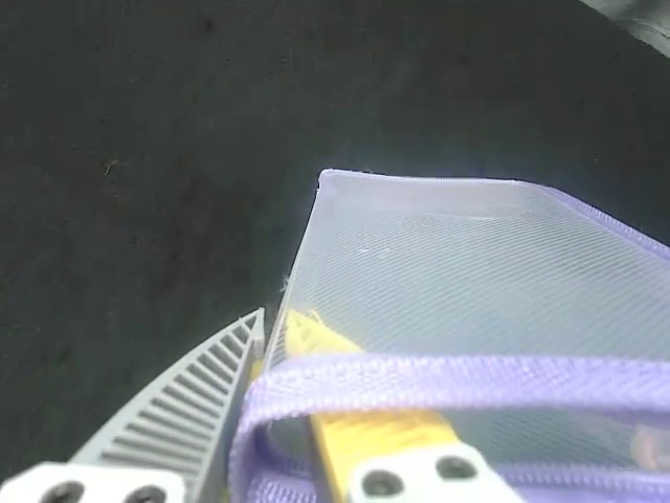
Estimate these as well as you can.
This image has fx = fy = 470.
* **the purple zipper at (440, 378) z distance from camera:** 99 millimetres
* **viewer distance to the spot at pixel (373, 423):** 92 millimetres
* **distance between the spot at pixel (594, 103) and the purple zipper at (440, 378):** 253 millimetres
